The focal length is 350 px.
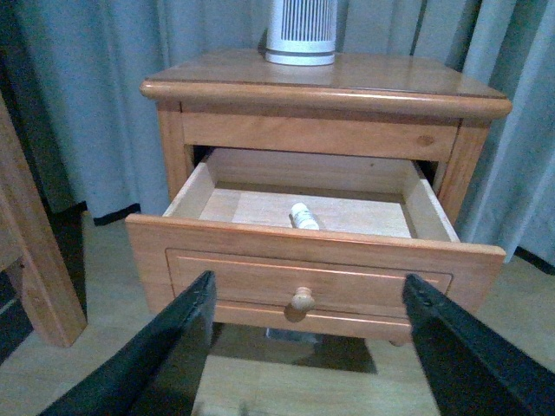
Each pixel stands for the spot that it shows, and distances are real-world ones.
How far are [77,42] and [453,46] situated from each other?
2.635 feet

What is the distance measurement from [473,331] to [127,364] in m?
0.07

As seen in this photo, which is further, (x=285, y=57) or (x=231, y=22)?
(x=231, y=22)

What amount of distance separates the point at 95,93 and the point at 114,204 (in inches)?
12.39

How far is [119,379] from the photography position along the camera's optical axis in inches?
2.43

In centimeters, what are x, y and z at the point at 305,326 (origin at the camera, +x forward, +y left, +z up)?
(40.3, -3.3, -13.2)

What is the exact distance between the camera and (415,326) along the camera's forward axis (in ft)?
0.31

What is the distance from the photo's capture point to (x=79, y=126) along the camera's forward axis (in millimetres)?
835

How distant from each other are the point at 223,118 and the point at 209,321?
16.62 inches

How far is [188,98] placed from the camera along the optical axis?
1.512 ft

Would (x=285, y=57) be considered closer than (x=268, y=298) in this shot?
No

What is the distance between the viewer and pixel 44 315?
0.63 m

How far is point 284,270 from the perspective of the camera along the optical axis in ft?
1.18

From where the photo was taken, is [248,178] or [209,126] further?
[248,178]

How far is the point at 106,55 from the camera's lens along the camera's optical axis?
0.81 meters

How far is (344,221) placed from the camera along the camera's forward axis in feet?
1.75

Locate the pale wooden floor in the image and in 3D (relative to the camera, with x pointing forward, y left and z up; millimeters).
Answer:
(286,355), at (674, -18, -279)

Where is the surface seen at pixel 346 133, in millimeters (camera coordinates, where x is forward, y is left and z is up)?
(470, -94, 109)
